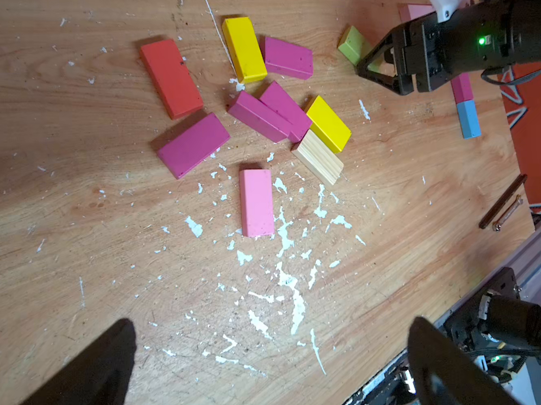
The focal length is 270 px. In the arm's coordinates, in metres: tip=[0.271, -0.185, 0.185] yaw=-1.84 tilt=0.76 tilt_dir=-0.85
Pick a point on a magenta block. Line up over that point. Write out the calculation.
Magenta block: pixel (198, 142)
Where the gripper would land: (184, 265)
Gap right in the image ≈ 0.005 m
Gap up in the image ≈ 0.100 m
Image right, in the arm's axes = (cos(yaw), sin(yaw)) = (cos(-1.84), sin(-1.84)) = (-0.266, -0.964)
Image up, in the arm's axes = (-sin(yaw), cos(yaw)) = (0.964, -0.266)
Move = gap right × image right + gap up × image up = 0.005 × (-0.266, -0.964) + 0.100 × (0.964, -0.266) = (0.095, -0.031) m
Goal = tip + move = (0.271, -0.185) + (0.095, -0.031) = (0.366, -0.216) m
Distance to move = √(0.095² + (-0.031)²) = 0.100 m
Lined up to begin with (within 0.02 m)? 0.100 ≥ 0.02, so no
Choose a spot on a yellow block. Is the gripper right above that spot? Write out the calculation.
Yellow block: pixel (238, 28)
Where the gripper would land: (184, 265)
Gap right in the image ≈ 0.040 m
Gap up in the image ≈ 0.212 m
Image right, in the arm's axes = (cos(yaw), sin(yaw)) = (cos(-1.84), sin(-1.84)) = (-0.266, -0.964)
Image up, in the arm's axes = (-sin(yaw), cos(yaw)) = (0.964, -0.266)
Move = gap right × image right + gap up × image up = 0.040 × (-0.266, -0.964) + 0.212 × (0.964, -0.266) = (0.194, -0.095) m
Goal = tip + move = (0.271, -0.185) + (0.194, -0.095) = (0.465, -0.280) m
Distance to move = √(0.194² + (-0.095)²) = 0.216 m
Lined up (within 0.02 m)? 0.216 ≥ 0.02, so no
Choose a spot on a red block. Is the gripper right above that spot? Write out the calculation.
Red block: pixel (165, 65)
Where the gripper would land: (184, 265)
Gap right in the image ≈ -0.025 m
Gap up in the image ≈ 0.160 m
Image right, in the arm's axes = (cos(yaw), sin(yaw)) = (cos(-1.84), sin(-1.84)) = (-0.266, -0.964)
Image up, in the arm's axes = (-sin(yaw), cos(yaw)) = (0.964, -0.266)
Move = gap right × image right + gap up × image up = -0.025 × (-0.266, -0.964) + 0.160 × (0.964, -0.266) = (0.161, -0.018) m
Goal = tip + move = (0.271, -0.185) + (0.161, -0.018) = (0.432, -0.203) m
Distance to move = √(0.161² + (-0.018)²) = 0.162 m
Lined up (within 0.02 m)? 0.162 ≥ 0.02, so no
